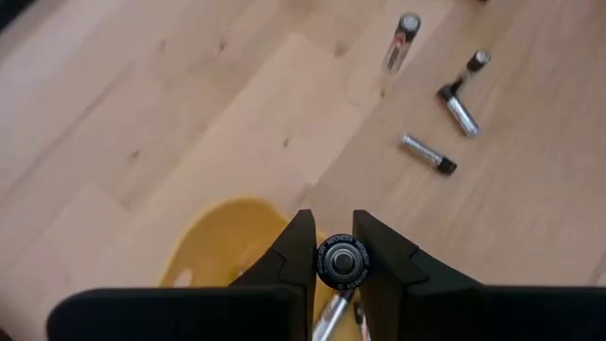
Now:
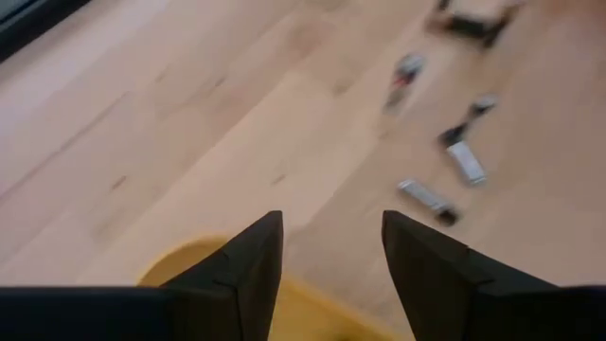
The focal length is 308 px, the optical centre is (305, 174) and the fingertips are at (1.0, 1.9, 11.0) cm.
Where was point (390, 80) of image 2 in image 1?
[392, 38]
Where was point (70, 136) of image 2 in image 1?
[80, 112]
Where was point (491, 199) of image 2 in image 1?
[486, 149]
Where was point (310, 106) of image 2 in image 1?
[312, 68]
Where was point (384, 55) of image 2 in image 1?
[382, 12]
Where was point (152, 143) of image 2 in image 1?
[163, 113]
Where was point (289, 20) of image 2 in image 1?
out of view
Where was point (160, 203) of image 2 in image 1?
[179, 169]
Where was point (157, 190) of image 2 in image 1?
[174, 158]
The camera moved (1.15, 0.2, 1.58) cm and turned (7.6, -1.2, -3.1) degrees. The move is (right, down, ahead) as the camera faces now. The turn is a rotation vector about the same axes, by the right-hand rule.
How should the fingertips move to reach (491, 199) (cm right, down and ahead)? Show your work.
Same point in image 1: (486, 149)
Lens distortion: small
Corrected for the turn = (486, 149) rotated by (-7.6, 1.2, 3.1) degrees = (495, 200)
Parallax in x = 495 - 491 = 4 px, too small to triangulate
Estimated depth ≈ 21.3 cm
Right of the camera ≈ 13.0 cm
Down from the camera ≈ 1.8 cm
Offset = (right, down, depth) - fingertips = (13.0, 1.8, 21.3) - (1.0, 1.9, 11.0) = (12.0, -0.1, 10.3) cm
Between the fingers? no
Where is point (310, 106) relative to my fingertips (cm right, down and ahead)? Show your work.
Same point in image 1: (312, 68)
Lens distortion: small
Corrected for the turn = (312, 68) rotated by (-7.6, 1.2, 3.1) degrees = (323, 113)
Parallax in x = 323 - 310 = 13 px
Pixels from centre = 323 - 305 = 18 px
Depth = (focal length * move right - pixels from centre * move ahead) / parallax = (308 * 1.15 - 18 * 1.58) / 13 = (354.2 - 28.44) / 13 = 325.76 / 13 = 25.1 cm
Right of the camera = (x - centre x) * depth / focal length = (310 - 305) * 25.1 / 308 = 0.4 cm
Down from the camera = (y - centre y) * depth / focal length = (106 - 174) * 25.1 / 308 = -5.5 cm
Offset = (right, down, depth) - fingertips = (0.4, -5.5, 25.1) - (1.0, 1.9, 11.0) = (-0.6, -7.4, 14.1) cm
Between the fingers? no
